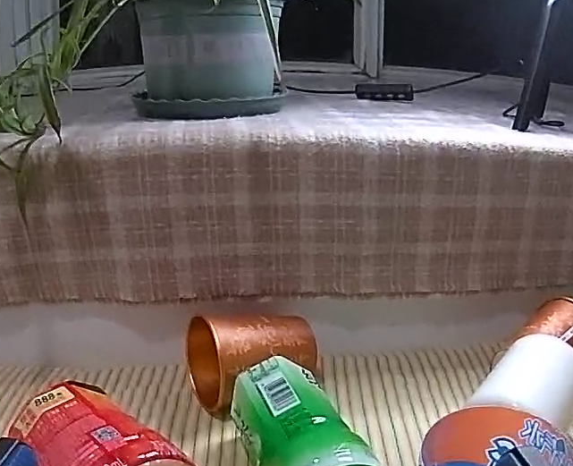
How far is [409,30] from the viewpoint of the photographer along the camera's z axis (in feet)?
3.810

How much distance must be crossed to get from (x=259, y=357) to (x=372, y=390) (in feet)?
0.348

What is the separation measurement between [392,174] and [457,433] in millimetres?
257

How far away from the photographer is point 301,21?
116.1 centimetres

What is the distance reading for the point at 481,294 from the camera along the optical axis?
477mm

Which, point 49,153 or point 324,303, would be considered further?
point 324,303

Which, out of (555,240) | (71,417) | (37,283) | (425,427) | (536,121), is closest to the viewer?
(71,417)

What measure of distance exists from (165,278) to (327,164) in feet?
0.509

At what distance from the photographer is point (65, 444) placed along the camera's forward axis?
0.252m

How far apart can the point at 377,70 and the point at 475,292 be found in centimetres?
80.3

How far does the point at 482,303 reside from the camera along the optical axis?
18.92 inches

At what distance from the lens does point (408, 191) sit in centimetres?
43.1

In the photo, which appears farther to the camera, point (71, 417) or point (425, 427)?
point (425, 427)

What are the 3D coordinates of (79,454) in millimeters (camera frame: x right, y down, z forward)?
(-103, 109, 244)

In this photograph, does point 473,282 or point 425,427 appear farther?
point 473,282

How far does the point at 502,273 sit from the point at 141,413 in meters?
0.331

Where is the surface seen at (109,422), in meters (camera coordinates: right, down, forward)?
(-0.094, 0.100, 0.270)

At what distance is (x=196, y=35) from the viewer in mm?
468

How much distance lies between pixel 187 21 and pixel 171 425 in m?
0.342

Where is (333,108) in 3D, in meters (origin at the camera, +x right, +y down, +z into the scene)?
(0.049, -0.128, 0.557)

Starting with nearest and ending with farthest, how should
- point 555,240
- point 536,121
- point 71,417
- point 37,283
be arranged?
1. point 71,417
2. point 37,283
3. point 555,240
4. point 536,121

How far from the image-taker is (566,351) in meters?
0.359

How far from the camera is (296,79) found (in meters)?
1.096
